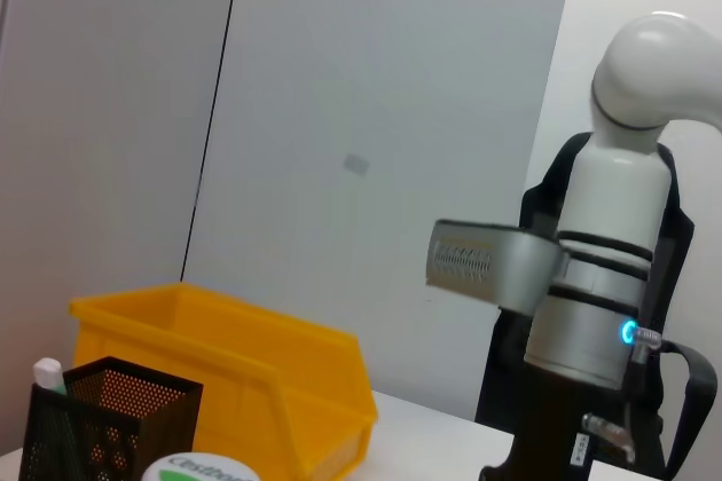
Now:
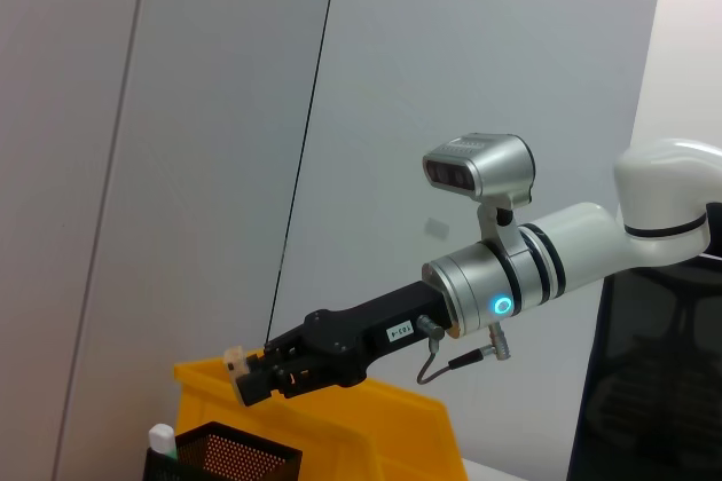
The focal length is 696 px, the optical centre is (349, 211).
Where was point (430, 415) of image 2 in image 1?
[340, 347]
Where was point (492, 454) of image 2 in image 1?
[405, 386]
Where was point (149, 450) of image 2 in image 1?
[34, 386]
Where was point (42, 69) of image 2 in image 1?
out of view
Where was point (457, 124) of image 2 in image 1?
[378, 57]
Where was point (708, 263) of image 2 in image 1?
hidden
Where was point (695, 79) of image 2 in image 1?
[615, 26]
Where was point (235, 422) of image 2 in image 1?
[134, 356]
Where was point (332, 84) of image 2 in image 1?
[249, 10]
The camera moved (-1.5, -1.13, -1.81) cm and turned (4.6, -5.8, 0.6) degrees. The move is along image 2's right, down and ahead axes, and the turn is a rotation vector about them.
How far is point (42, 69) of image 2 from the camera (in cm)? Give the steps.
Same point in image 1: out of view, so can't triangulate
Estimated depth ~ 45.8 cm
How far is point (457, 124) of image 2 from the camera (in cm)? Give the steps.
Same point in image 1: (378, 57)
Lens distortion: small
Without the rotation = (378, 57) rotated by (-4.6, 5.8, -0.6) degrees = (447, 113)
Shift in y = 113 - 124 = -11 px
Pixels from centre = 113 - 211 = -98 px
Depth = (focal length * move down - pixels from centre * move ahead) / shift = (696 * (-1.13) - (-98) * (-1.81)) / (-11) = (-786.48 - 177.38) / (-11) = -963.86 / (-11) = 87.6 cm
